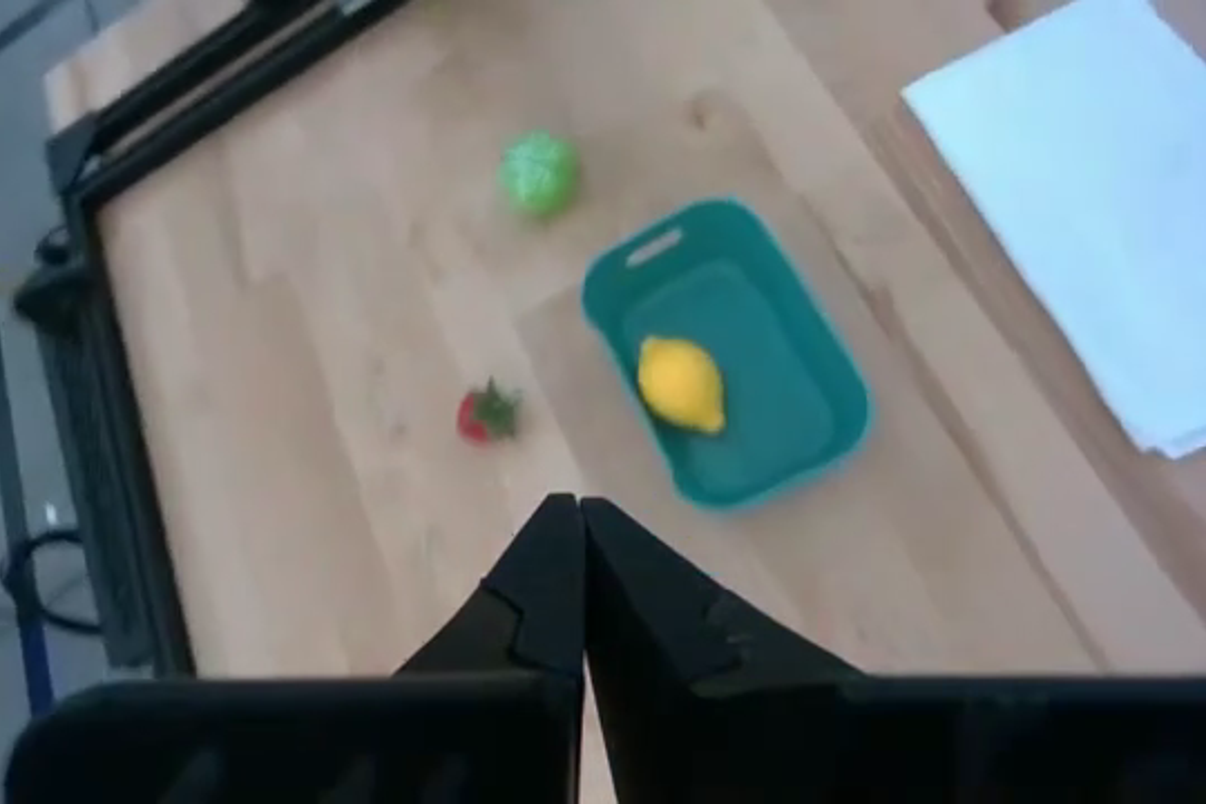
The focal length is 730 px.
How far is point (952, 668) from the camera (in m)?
0.35
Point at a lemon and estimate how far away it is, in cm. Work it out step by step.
Location: (680, 378)
Edge pixels: (682, 340), (682, 425)
Size in pixels = 425 - 340 = 85 px
Real size ≈ 4.5 cm
Depth = focal length × real size / size in pixels = 730 × 4.5 / 85 = 38.6 cm
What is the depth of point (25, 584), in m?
1.60
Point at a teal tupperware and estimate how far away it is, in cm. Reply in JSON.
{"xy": [695, 282], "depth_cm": 42.9}
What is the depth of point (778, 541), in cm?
38.7
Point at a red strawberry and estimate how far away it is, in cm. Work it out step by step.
Location: (485, 405)
Edge pixels: (458, 412), (517, 412)
Size in pixels = 517 - 458 = 59 px
Real size ≈ 3.5 cm
Depth = focal length × real size / size in pixels = 730 × 3.5 / 59 = 43.3 cm
